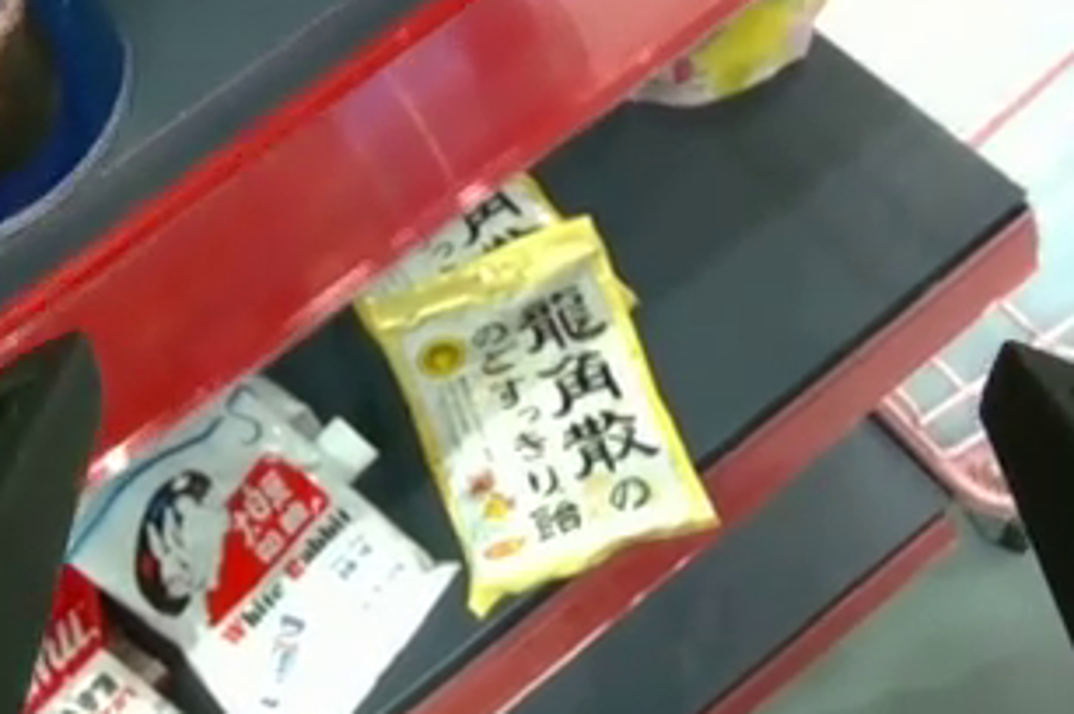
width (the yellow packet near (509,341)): 12.6cm
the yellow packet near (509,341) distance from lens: 62.9cm
